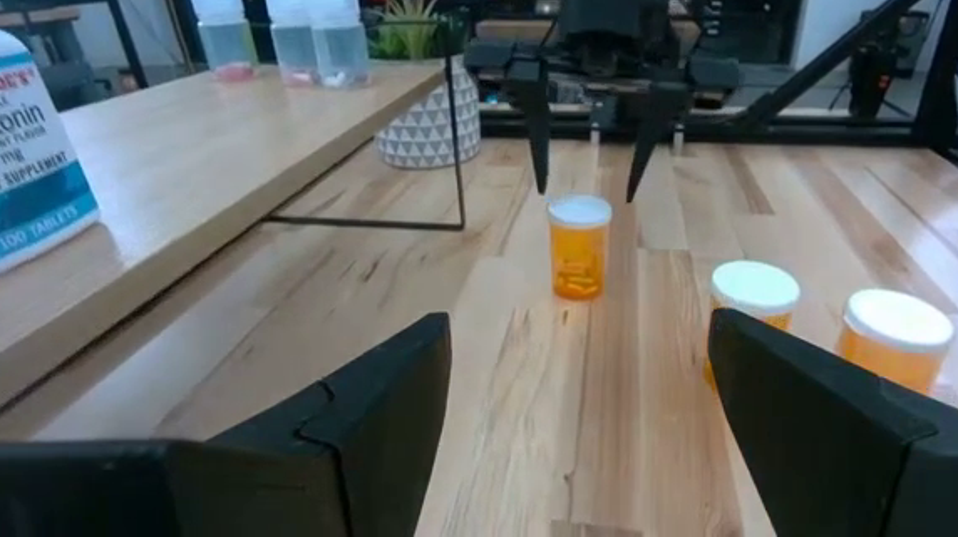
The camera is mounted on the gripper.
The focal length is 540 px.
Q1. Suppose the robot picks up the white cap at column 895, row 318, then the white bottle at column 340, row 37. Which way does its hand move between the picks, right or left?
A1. left

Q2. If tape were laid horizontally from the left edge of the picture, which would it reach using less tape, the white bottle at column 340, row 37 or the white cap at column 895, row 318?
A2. the white bottle

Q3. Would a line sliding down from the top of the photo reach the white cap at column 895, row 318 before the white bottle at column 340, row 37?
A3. no

